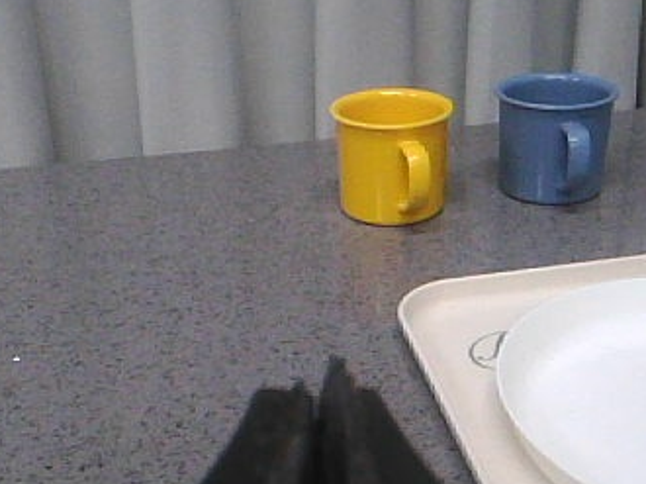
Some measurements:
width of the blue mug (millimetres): 66
